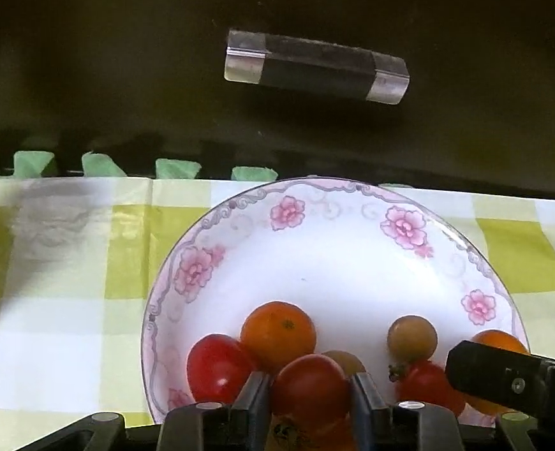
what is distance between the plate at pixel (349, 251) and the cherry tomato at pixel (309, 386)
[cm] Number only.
10.4
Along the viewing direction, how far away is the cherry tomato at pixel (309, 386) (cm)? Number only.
16.5
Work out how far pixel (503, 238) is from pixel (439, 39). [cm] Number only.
13.9
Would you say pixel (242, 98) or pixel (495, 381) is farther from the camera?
pixel (242, 98)
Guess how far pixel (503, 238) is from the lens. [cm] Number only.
28.9
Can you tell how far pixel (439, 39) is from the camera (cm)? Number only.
22.5
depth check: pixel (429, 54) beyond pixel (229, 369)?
yes
